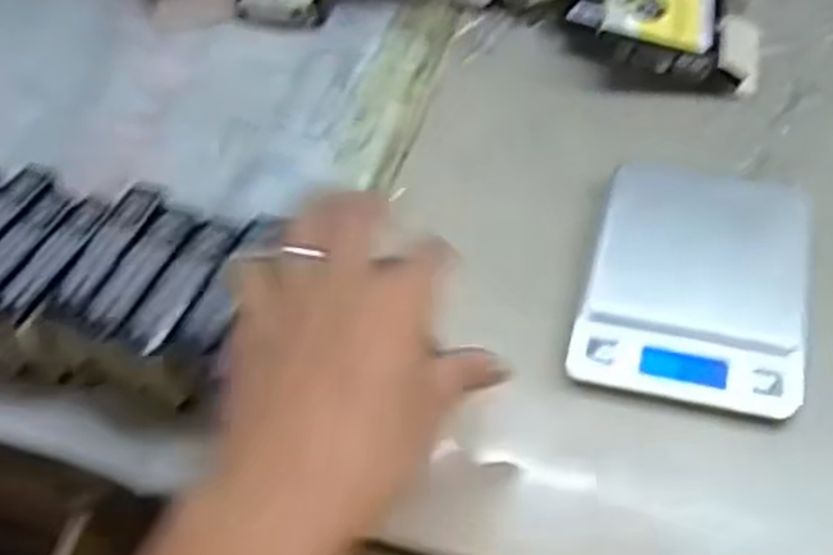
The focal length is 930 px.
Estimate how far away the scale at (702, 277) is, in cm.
46.0
